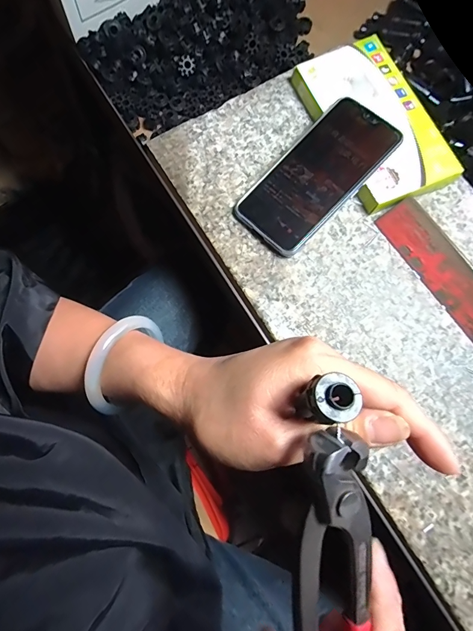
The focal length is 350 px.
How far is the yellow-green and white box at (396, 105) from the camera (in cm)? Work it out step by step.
Opposite edges: (331, 51), (418, 195)
Physical span across the view ≈ 17.1 cm
Span in the image = √((418 - 331)² + (195 - 51)²) = 168 px
Distance = focal length · physical span / span in the image = 350 · 17.1 / 168 = 35.6 cm
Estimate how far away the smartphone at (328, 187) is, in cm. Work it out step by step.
Opposite edges: (378, 115), (259, 237)
Physical span across the view ≈ 16.3 cm
Span in the image = √((378 - 259)² + (237 - 115)²) = 170 px
Distance = focal length · physical span / span in the image = 350 · 16.3 / 170 = 33.6 cm
